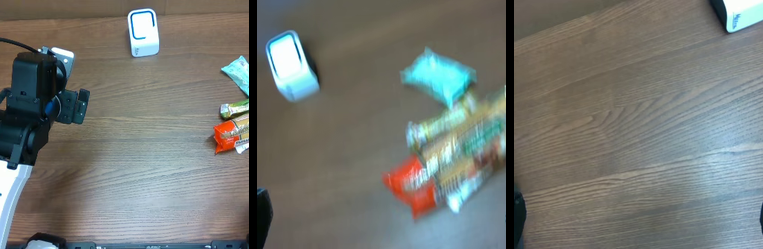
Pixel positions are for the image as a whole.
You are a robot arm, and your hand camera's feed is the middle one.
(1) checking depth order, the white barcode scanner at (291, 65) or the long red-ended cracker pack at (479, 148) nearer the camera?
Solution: the long red-ended cracker pack
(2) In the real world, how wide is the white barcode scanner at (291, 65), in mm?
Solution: 97 mm
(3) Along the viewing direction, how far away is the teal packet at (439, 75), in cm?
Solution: 48.0 cm
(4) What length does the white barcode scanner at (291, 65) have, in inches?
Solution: 6.5 in
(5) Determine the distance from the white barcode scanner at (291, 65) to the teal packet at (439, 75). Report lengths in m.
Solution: 0.341 m
